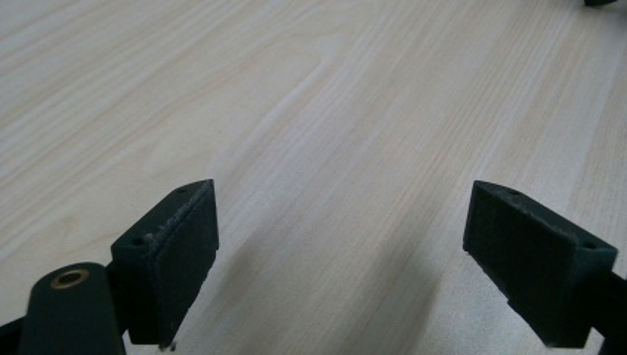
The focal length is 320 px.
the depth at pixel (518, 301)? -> I'd estimate 77 millimetres.
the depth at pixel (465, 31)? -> I'd estimate 176 millimetres.
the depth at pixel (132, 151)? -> I'd estimate 135 millimetres.
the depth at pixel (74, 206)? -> I'd estimate 123 millimetres.
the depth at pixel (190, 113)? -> I'd estimate 144 millimetres.
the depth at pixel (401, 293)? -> I'd estimate 112 millimetres.
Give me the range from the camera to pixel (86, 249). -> Its depth is about 116 millimetres.
